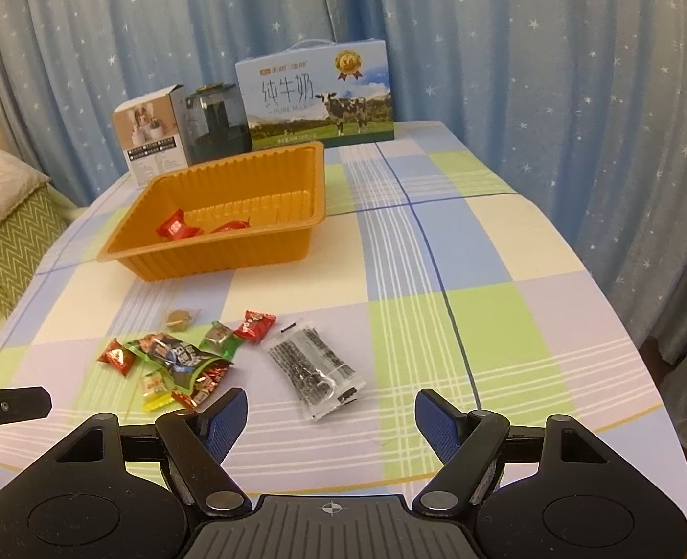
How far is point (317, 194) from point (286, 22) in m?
0.585

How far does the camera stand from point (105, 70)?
86.0 cm

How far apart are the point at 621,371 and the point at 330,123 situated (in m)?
0.622

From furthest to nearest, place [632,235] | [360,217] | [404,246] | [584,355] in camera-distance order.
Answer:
[632,235]
[360,217]
[404,246]
[584,355]

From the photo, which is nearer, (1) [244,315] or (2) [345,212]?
(1) [244,315]

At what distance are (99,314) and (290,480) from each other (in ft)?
1.081

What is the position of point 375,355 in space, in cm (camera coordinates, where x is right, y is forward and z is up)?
(2.6, 29.8, -6.3)

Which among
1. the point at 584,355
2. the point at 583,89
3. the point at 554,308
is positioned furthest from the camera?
the point at 583,89

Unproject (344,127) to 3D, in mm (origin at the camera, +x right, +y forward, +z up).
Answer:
(4, 670, 295)

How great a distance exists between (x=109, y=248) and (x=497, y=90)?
0.851 meters

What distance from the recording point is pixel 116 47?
2.673 feet

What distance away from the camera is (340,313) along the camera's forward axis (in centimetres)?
34.2

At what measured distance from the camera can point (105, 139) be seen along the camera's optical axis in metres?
1.104

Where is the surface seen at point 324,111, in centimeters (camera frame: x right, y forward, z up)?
(-3.5, 64.9, 32.0)

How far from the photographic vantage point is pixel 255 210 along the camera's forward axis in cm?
51.1

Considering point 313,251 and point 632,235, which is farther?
point 632,235

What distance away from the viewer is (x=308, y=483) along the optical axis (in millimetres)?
218

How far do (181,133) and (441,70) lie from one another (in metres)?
0.599

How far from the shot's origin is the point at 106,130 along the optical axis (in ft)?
3.562

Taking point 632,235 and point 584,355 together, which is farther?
point 632,235

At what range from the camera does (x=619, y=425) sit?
0.673ft

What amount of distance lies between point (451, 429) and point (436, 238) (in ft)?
1.124

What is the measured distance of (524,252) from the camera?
0.379m
